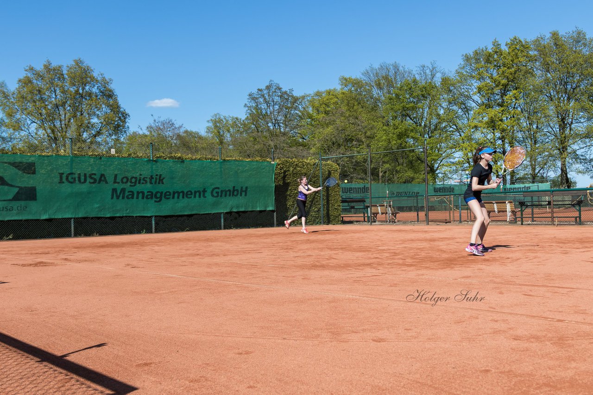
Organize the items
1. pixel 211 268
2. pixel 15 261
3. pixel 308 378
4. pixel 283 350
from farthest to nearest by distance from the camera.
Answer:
1. pixel 15 261
2. pixel 211 268
3. pixel 283 350
4. pixel 308 378

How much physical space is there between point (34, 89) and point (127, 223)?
24.3m

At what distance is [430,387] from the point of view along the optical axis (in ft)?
7.98

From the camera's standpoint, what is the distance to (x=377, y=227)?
17328 millimetres

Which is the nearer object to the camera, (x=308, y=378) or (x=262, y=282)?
(x=308, y=378)

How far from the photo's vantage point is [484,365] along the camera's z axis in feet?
8.91

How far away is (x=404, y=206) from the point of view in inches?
1385

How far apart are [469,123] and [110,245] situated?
102 feet

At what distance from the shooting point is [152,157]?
53.8 feet

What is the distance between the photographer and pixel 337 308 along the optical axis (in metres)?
4.18

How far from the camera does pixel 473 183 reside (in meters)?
7.80

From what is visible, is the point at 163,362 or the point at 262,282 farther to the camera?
the point at 262,282

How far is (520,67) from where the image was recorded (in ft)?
115

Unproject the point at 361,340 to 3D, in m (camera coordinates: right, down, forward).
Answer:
(0.44, 0.96, 3.26)

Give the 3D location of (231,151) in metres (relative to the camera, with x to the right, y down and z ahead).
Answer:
(-6.35, -4.50, 47.19)

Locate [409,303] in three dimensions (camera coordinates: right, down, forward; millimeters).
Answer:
(1020, 953, 4352)

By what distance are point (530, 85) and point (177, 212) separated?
27.6 m

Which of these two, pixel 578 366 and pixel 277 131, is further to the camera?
pixel 277 131

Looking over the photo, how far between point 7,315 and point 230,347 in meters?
2.25

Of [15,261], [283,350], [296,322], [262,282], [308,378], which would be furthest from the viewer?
[15,261]

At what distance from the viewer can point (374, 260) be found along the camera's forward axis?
7.54 meters

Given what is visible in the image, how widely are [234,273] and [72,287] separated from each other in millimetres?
1970

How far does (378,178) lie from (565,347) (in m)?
42.8
